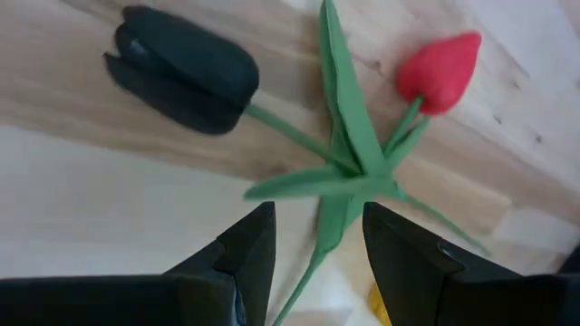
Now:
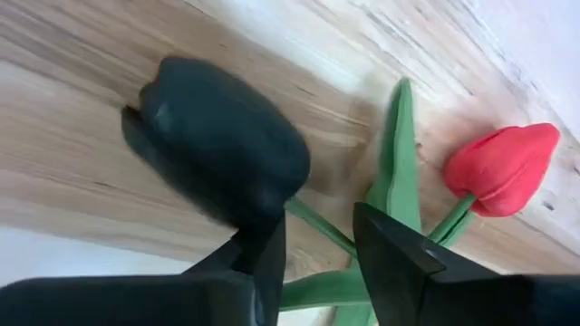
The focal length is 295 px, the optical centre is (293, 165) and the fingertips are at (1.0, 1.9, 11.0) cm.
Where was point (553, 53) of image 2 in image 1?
out of view
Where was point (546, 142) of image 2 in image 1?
[473, 46]
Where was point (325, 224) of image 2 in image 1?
[295, 130]
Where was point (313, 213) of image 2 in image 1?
[283, 120]
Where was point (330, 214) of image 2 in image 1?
[298, 122]
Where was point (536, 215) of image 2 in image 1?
[488, 129]
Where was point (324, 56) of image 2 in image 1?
out of view
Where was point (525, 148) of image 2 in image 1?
[456, 53]
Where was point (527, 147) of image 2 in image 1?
[458, 52]
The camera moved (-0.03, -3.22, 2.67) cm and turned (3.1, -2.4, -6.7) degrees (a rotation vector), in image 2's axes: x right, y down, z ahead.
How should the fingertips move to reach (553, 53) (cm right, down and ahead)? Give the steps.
Same point in image 1: out of view, so can't triangulate
Depth by eye ≈ 13.3 cm
Right of the camera ≈ 11.9 cm
Down from the camera ≈ -5.1 cm
Offset = (right, down, depth) - fingertips = (11.9, -5.1, 13.3) - (1.0, 1.9, 11.0) = (10.9, -7.0, 2.3) cm
If I closed now, would that point be between the fingertips? no
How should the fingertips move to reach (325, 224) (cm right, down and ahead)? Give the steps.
Same point in image 1: (295, 130)
Lens distortion: small
With the camera's turn undone = (295, 130) rotated by (-3.1, 2.4, 6.7) degrees = (310, 147)
Shift in y = 147 - 224 = -77 px
Pixels from centre = 147 - 165 = -18 px
Depth = (focal length · move down - pixels from centre · move ahead) / shift = (295 · (-3.22) - (-18) · 2.67) / (-77) = (-949.9 - (-48.06)) / (-77) = -901.84 / (-77) = 11.7 cm
Right of the camera = (x - centre x) · depth / focal length = (325 - 293) · 11.7 / 295 = 1.3 cm
Down from the camera = (y - centre y) · depth / focal length = (224 - 165) · 11.7 / 295 = 2.3 cm
Offset = (right, down, depth) - fingertips = (1.3, 2.3, 11.7) - (1.0, 1.9, 11.0) = (0.3, 0.4, 0.7) cm
If I closed now, would that point be between the fingertips? maybe
